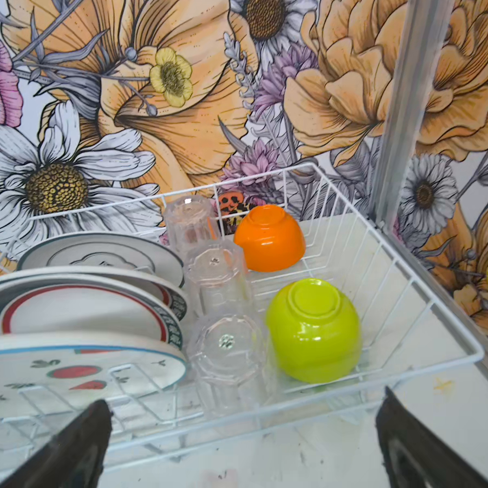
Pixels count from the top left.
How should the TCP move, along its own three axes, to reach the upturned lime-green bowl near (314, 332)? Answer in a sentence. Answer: You'd move 7.2 centimeters right, 9.2 centimeters down and 14.5 centimeters forward.
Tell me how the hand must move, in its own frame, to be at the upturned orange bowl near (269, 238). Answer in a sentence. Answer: In the end effector's own frame, reaching the upturned orange bowl near (269, 238) takes a move of 4.1 centimeters right, 6.5 centimeters down and 29.6 centimeters forward.
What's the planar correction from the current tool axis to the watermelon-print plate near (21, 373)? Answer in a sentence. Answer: To line the gripper up with the watermelon-print plate near (21, 373) in its own frame, it should move 17.5 centimeters left and 8.7 centimeters down.
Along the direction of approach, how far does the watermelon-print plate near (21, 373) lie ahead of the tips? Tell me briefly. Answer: Roughly 9.7 centimeters.
